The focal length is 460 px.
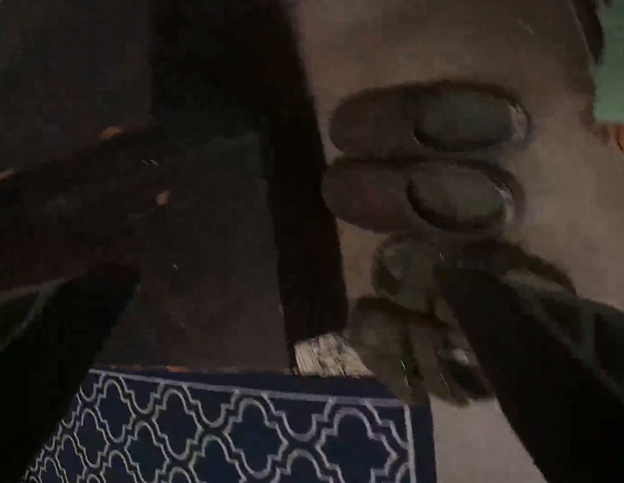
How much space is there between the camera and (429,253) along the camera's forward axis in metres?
0.58

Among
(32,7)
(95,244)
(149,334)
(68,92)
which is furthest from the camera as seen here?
(95,244)

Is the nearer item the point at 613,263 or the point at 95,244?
the point at 613,263

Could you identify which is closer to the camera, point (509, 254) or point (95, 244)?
point (509, 254)

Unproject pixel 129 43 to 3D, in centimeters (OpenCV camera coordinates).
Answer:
(-17.7, -18.8, 40.8)

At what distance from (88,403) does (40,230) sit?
397mm

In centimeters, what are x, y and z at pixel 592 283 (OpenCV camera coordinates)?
(33.8, 5.7, 54.9)

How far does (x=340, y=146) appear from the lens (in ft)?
2.16

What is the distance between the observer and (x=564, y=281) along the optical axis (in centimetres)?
56.3

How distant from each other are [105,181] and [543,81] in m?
0.64

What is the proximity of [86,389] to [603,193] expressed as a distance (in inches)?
38.63

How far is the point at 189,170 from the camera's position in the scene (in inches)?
23.48

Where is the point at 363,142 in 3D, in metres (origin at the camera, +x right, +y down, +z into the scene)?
(0.074, -0.134, 0.632)

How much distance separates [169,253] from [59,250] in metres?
0.26

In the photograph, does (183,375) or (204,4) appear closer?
(204,4)

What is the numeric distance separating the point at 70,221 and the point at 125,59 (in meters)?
0.40

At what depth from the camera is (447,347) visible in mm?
581

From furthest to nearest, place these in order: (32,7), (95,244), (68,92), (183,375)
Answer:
(183,375) → (95,244) → (32,7) → (68,92)

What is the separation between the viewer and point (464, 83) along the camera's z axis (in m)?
0.60

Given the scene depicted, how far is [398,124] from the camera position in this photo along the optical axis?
0.60 m

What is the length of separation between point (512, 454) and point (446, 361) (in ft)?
0.51

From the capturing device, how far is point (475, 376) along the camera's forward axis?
586 mm

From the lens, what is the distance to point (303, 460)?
0.71 metres
